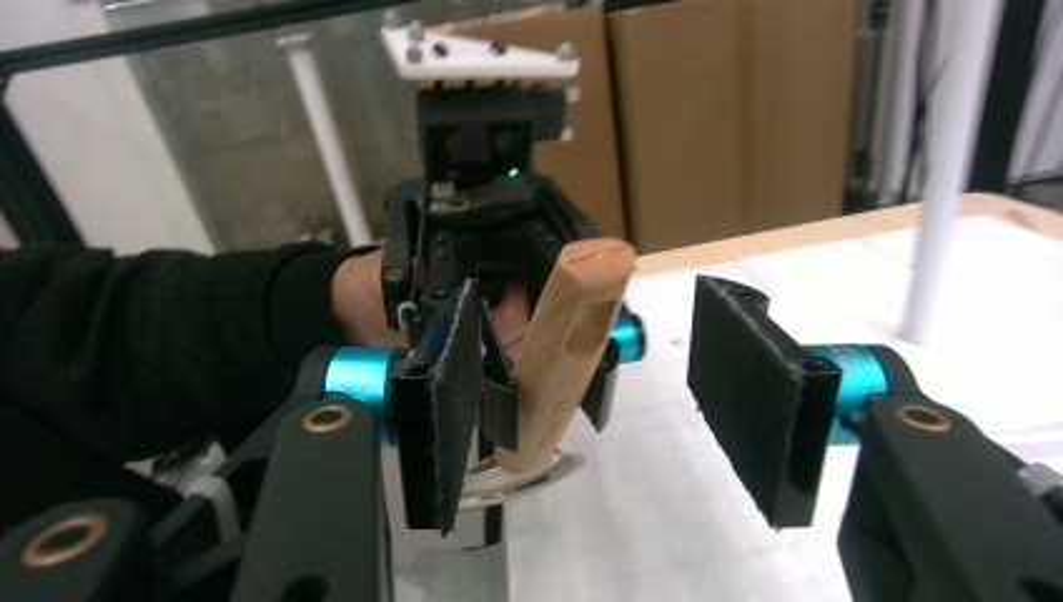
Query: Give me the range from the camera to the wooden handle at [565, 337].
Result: 116 mm.
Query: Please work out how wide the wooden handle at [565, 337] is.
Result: 17 mm.
